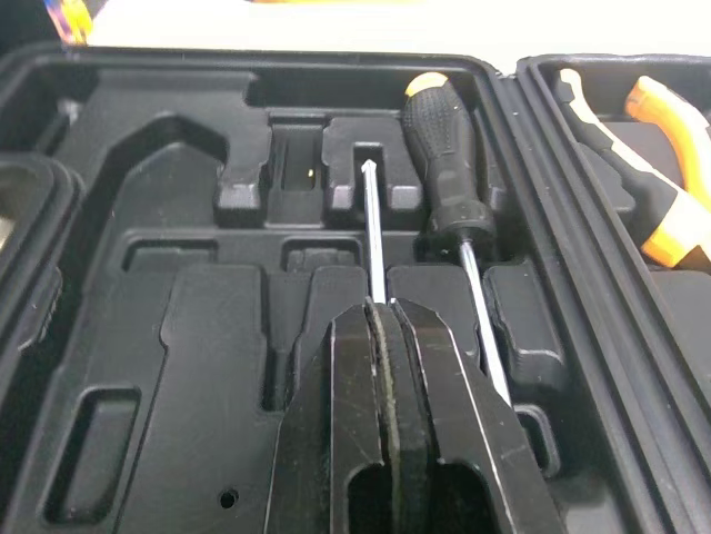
> The spot at pixel (646, 155) to the spot at pixel (58, 57), how far? Measure in cm. Digits only.
21.8
> What's the z-distance of the spot at pixel (646, 155) from the camera? Measure in cm. Digits only.
15.4
> Is the spot at pixel (604, 111) less than 10 cm away from where the picture was taken? Return a boolean.
false
> In terms of distance from the camera, by what margin does the spot at pixel (58, 57) exceed the spot at pixel (248, 293)? Measure in cm. Digits only.
4.8
> Please report the distance between the lens and the spot at pixel (198, 345). Measure in cm. Digits only.
10.3
> Kindly provide the distance between the spot at pixel (198, 345) and the spot at pixel (284, 169). Measure in cm. Digits only.
7.7
> The spot at pixel (284, 169) is less than 33 cm from camera, true? Return a boolean.
true
